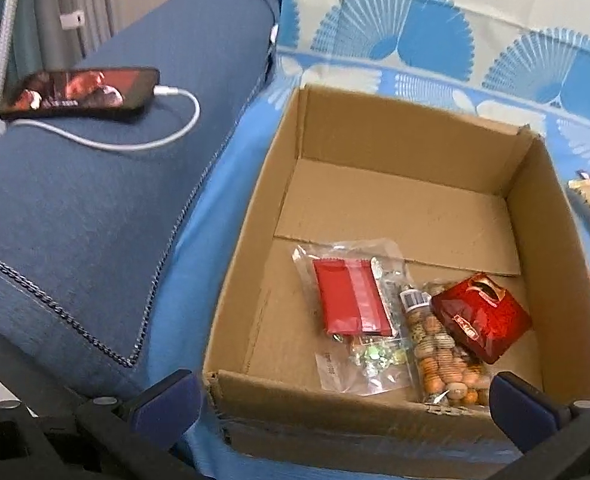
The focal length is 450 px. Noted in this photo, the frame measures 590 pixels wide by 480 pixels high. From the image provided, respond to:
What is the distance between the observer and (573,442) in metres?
0.07

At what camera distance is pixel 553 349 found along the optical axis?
0.34m

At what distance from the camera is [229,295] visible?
0.29 m

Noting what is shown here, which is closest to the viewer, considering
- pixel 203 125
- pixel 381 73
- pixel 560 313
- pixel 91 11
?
pixel 560 313

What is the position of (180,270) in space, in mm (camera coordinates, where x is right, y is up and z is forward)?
(-120, -30, 454)

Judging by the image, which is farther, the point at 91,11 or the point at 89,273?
the point at 91,11

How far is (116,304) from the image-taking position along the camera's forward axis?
1.114 feet

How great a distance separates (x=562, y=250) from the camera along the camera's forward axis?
14.11 inches

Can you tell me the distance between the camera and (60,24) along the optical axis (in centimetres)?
71.2

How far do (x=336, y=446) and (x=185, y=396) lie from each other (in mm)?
199

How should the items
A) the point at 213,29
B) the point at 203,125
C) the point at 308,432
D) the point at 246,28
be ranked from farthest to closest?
the point at 246,28 > the point at 213,29 > the point at 203,125 > the point at 308,432

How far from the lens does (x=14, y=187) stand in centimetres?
30.5

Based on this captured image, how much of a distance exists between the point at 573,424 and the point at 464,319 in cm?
30.2

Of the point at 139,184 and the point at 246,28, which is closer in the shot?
the point at 139,184

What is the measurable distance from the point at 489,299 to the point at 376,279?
111 millimetres

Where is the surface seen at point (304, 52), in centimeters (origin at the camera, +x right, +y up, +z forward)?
(1.0, 32.3, 72.2)

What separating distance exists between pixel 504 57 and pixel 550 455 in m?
0.75

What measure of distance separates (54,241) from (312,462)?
0.855ft

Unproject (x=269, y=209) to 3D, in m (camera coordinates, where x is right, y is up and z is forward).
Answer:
(-0.024, 0.028, 0.419)

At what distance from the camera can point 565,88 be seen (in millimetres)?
653

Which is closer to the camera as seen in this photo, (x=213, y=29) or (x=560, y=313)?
(x=560, y=313)

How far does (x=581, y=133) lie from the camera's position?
2.167 feet

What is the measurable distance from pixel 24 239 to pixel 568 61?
2.660 feet
